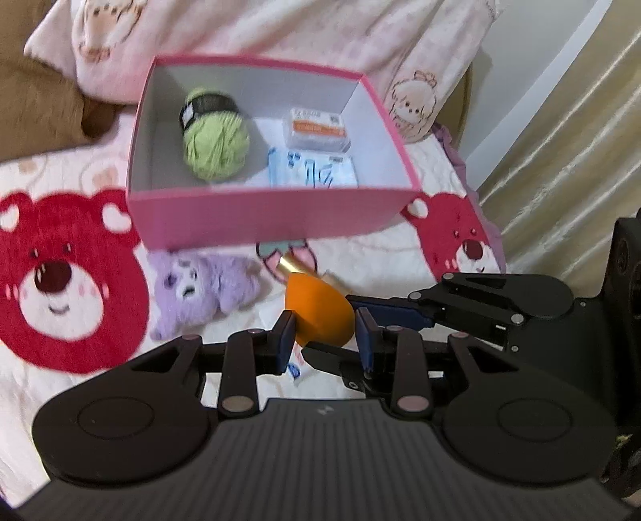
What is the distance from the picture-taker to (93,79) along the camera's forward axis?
0.777ft

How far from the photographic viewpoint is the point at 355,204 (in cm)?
29.6

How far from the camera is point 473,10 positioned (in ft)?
1.063

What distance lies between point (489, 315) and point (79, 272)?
0.350 m

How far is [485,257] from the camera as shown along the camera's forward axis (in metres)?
0.446

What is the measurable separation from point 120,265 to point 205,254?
0.315ft

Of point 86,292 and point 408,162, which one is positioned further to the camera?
point 408,162

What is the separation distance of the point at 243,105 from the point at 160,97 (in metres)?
0.117

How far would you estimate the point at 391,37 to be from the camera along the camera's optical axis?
0.344 meters

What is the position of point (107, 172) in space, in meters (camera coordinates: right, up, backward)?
(-0.262, 0.091, -0.285)

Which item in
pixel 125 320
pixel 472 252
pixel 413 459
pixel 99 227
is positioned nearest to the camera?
pixel 413 459

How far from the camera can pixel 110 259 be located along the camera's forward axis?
0.254m

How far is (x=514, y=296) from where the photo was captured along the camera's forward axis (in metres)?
0.140

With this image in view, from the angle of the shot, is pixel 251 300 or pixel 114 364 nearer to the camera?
pixel 114 364

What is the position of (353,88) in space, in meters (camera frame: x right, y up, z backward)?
(0.044, 0.230, -0.389)

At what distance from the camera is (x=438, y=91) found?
43.0cm

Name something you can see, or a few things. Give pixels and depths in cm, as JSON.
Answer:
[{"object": "sponge", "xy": [317, 311], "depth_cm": 15.3}, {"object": "pink box", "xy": [257, 221], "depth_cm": 27.5}, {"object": "bed", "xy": [80, 354], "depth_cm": 20.2}]

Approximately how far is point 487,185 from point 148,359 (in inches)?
32.84
